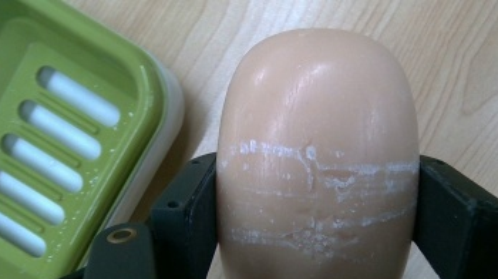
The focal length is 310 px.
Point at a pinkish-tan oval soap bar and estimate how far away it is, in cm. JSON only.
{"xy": [318, 153], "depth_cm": 6.7}
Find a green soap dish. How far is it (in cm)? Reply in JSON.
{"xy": [81, 100], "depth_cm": 13.9}
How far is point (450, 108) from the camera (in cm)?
13.9
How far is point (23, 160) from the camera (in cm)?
14.1
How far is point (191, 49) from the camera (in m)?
0.142
